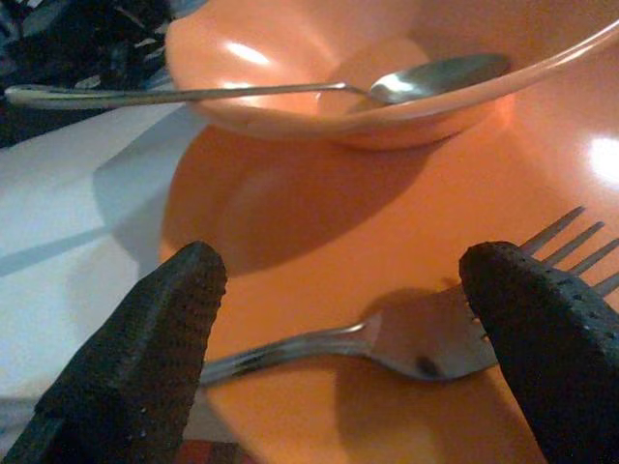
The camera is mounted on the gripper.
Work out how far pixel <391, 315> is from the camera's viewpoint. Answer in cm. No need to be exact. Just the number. 11
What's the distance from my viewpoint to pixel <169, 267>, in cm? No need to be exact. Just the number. 8
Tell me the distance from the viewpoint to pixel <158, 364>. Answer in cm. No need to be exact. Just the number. 7
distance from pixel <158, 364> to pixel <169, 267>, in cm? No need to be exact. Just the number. 2
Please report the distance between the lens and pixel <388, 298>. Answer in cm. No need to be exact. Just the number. 12
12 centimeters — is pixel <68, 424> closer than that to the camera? yes
